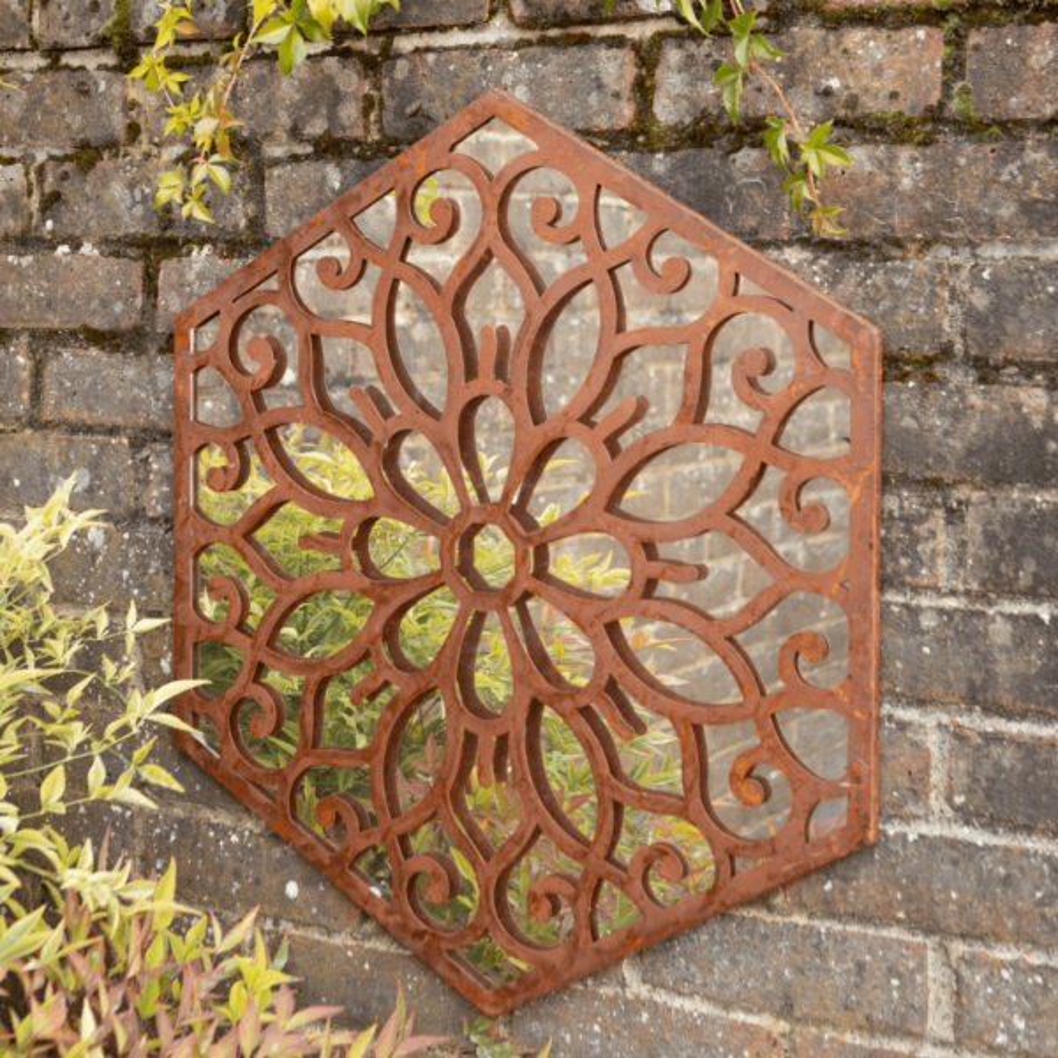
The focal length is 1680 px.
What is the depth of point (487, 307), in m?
1.83
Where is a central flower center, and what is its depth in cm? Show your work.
Location: (485, 558)
Edges: (480, 524), (491, 589)
Size in pixels = sqrt((491 - 480)^2 + (589 - 524)^2) = 66 px
True size ≈ 5.8 cm
Distance from the camera = focal length * true size / size in pixels = 1680 * 5.8 / 66 = 147.6 cm
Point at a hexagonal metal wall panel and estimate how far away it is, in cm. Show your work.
Location: (478, 579)
Edges: (443, 127), (612, 960)
Size in pixels = sqrt((612 - 443)^2 + (960 - 127)^2) = 850 px
True size ≈ 66.4 cm
Distance from the camera = focal length * true size / size in pixels = 1680 * 66.4 / 850 = 131.2 cm
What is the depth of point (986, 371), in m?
1.14
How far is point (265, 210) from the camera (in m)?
1.34
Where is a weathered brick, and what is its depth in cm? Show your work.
Location: (806, 74)
Edges: (655, 92), (937, 67)
Size in pixels = sqrt((937 - 655)^2 + (92 - 67)^2) = 283 px
True size ≈ 19.6 cm
Distance from the camera = focal length * true size / size in pixels = 1680 * 19.6 / 283 = 116.4 cm
